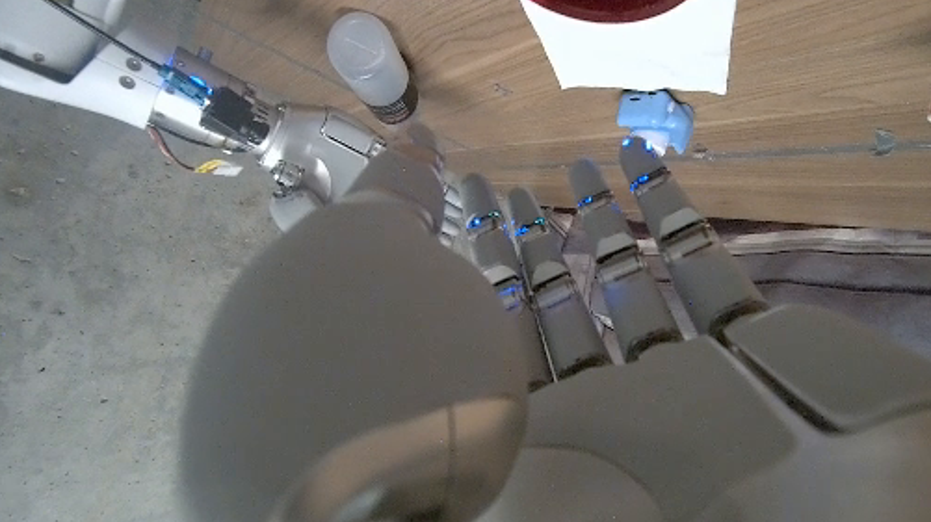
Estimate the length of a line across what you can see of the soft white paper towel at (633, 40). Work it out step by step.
Actual span ≈ 15.6 cm
Edge pixels: (551, 62), (733, 15)
Apparent span = √((733 - 551)² + (62 - 15)²) = 188 px
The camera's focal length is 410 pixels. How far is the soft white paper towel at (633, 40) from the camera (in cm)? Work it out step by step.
Distance from the camera = focal length · actual span / apparent span = 410 · 15.6 / 188 = 34.0 cm
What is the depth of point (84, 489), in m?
0.574
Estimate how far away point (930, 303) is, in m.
0.524
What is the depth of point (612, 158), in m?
0.596
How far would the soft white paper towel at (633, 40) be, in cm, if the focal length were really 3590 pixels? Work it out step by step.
Distance from the camera = focal length · actual span / apparent span = 3590 · 15.6 / 188 = 297.9 cm
